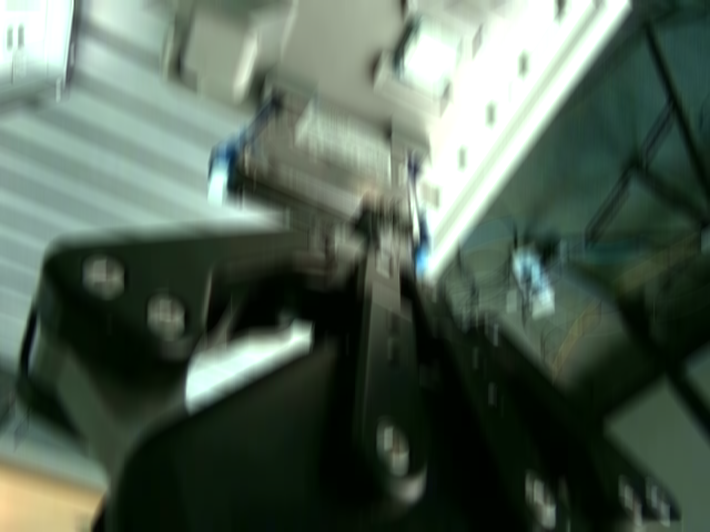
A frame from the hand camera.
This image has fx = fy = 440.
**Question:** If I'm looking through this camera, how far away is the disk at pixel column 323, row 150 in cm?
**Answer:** 24.9

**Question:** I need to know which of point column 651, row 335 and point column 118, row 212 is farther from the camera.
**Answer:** point column 651, row 335

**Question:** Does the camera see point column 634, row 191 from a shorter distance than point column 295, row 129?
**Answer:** No

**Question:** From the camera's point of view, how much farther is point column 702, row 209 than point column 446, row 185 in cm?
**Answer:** 82.8

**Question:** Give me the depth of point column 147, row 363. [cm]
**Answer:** 6.7

